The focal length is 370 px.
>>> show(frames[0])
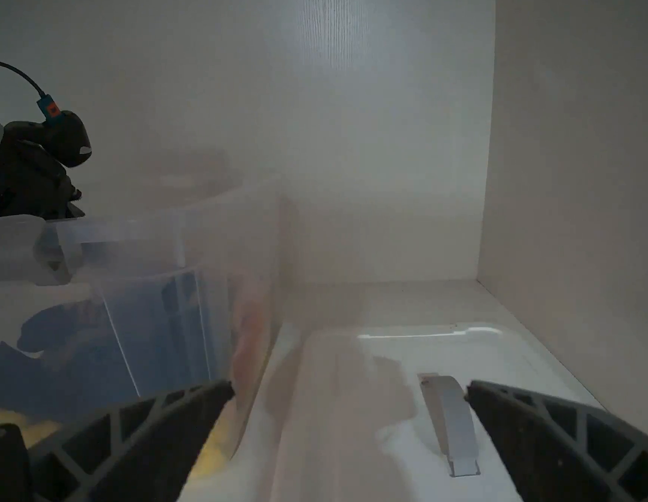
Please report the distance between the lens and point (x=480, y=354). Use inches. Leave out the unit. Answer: 17.1
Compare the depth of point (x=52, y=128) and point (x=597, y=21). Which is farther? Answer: point (x=597, y=21)
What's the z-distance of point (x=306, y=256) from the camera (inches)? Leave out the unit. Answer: 28.3
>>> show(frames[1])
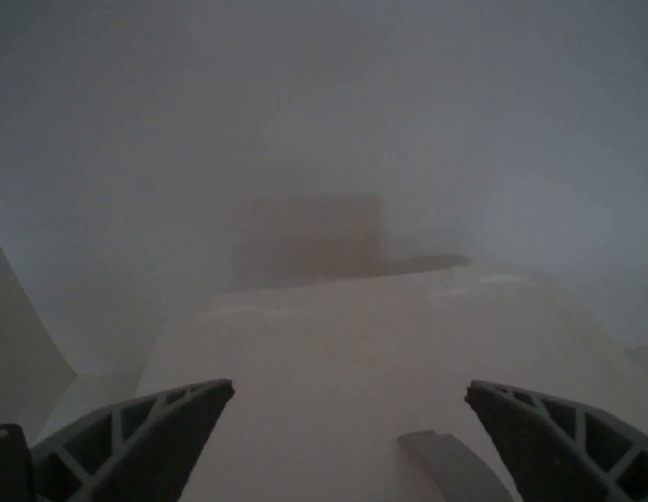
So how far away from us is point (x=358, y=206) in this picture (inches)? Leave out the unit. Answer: 15.6
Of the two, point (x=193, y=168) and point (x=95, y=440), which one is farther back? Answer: point (x=193, y=168)
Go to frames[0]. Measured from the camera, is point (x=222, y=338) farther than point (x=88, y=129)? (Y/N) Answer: N.
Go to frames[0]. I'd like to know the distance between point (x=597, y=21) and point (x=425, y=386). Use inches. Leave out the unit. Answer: 17.3
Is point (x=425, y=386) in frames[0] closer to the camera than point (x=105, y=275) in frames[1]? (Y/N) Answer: Y.
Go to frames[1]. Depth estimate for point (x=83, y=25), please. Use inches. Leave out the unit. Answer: 12.3
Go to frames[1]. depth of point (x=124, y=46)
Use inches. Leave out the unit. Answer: 12.7
